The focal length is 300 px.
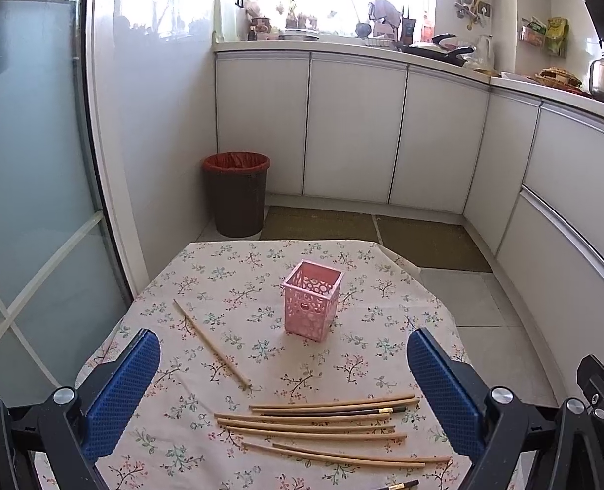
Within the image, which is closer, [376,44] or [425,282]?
[425,282]

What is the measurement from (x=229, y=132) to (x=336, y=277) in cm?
102.5

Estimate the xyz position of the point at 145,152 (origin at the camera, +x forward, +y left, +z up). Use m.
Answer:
(0.733, 0.427, 0.259)

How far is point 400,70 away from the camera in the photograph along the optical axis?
3.477 ft

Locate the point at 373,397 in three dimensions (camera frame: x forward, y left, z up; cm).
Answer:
(39.8, -10.7, -22.1)

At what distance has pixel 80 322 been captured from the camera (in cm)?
38.8

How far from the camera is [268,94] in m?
1.164

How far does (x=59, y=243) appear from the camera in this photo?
0.340m

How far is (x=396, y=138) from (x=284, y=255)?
0.859 m

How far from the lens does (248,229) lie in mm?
1235

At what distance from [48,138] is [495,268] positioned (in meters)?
1.443

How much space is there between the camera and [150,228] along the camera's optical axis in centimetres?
81.5

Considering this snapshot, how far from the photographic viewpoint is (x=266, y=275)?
617 millimetres

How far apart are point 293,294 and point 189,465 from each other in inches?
11.28

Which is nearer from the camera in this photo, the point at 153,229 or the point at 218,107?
the point at 153,229

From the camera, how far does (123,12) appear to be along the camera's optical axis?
45.9 centimetres

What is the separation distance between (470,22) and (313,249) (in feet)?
5.874

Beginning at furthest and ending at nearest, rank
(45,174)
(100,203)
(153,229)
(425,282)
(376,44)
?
(376,44)
(425,282)
(153,229)
(100,203)
(45,174)

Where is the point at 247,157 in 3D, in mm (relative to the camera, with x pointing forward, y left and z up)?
(1257, 231, 377)

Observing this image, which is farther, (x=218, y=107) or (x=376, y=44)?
(x=376, y=44)

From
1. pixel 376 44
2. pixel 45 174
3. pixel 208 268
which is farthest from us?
pixel 376 44

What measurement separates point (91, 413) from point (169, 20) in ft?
3.295

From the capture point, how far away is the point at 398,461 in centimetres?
30.5
